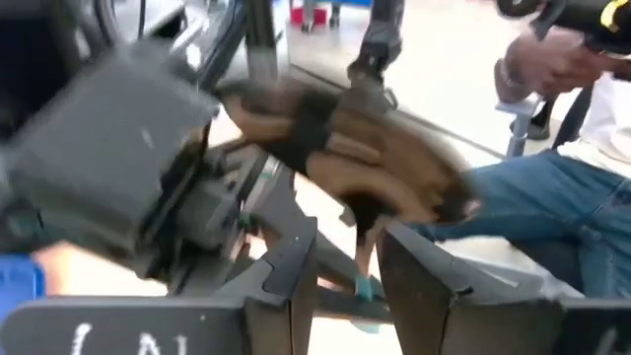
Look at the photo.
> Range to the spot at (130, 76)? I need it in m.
Looks like 0.090 meters.
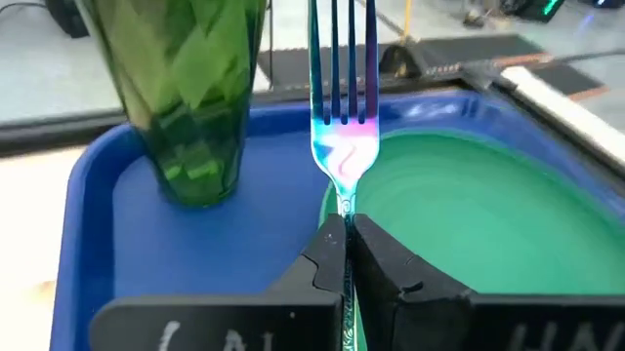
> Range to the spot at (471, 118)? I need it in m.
Looks like 0.389 meters.
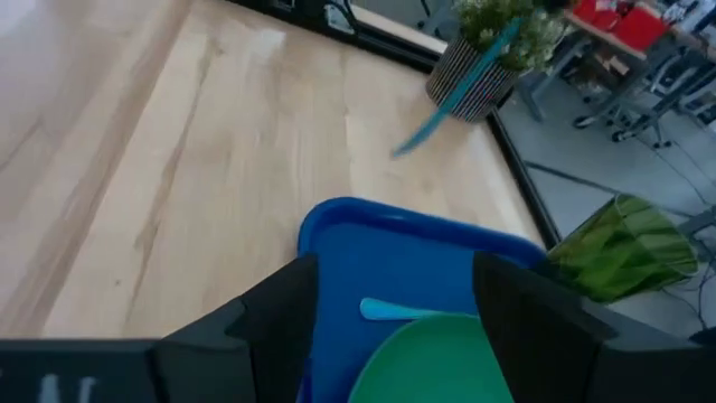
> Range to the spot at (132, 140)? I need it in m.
Looks like 0.338 meters.
